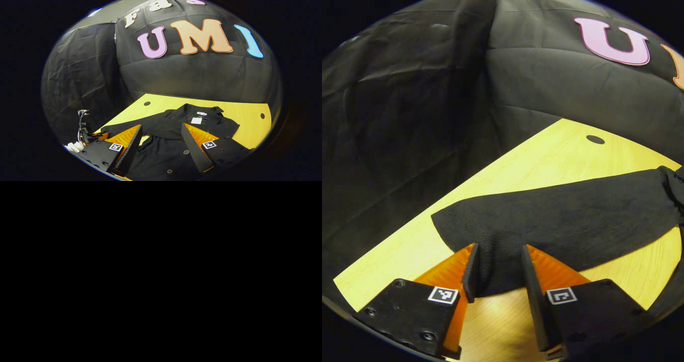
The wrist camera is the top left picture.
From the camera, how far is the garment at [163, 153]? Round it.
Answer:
23 centimeters
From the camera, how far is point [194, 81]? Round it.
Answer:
52 centimeters
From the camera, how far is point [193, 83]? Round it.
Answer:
53 centimeters
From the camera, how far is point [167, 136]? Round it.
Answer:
30 centimeters
